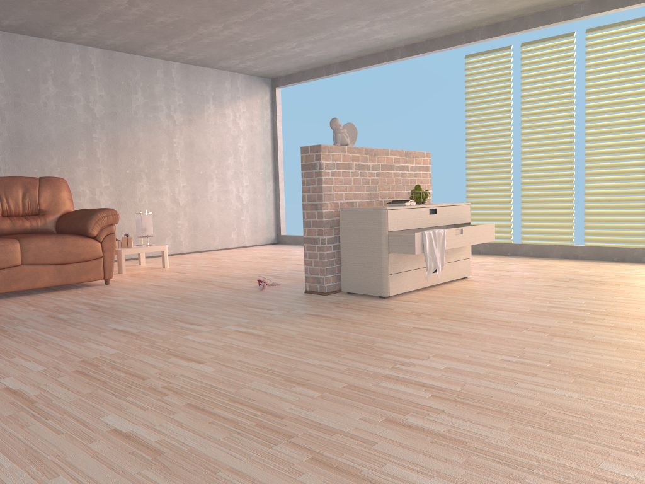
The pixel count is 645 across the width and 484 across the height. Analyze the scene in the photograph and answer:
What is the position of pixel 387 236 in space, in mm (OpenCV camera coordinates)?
(427, -35, 3698)

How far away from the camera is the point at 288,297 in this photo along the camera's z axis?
12.8 ft

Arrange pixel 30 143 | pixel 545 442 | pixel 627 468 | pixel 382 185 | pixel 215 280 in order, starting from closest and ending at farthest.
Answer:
pixel 627 468 → pixel 545 442 → pixel 382 185 → pixel 215 280 → pixel 30 143

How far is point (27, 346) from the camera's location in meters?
2.77

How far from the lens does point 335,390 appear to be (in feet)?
6.58

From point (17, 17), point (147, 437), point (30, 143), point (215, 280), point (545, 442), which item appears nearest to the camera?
point (545, 442)

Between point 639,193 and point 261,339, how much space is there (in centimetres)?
412

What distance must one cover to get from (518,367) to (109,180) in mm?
5576

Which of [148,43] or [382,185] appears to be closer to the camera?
[382,185]

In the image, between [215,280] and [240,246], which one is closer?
[215,280]

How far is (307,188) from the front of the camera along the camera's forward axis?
398 centimetres

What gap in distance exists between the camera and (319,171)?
3.89 m

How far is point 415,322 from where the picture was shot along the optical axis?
3021 mm

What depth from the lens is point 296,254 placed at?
22.6 ft

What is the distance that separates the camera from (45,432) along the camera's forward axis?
1.72 m

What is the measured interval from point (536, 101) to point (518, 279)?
89.4 inches

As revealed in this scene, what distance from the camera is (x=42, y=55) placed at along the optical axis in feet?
19.6

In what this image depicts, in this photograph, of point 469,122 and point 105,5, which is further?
point 469,122

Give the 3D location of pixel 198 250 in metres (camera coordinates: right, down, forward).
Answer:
(-1.66, 0.11, 7.49)

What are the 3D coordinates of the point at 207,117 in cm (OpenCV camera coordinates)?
(-155, -168, 753)

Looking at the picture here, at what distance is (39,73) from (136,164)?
1.42 m

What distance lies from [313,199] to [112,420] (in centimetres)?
241

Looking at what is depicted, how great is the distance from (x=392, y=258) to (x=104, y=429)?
2.37 m
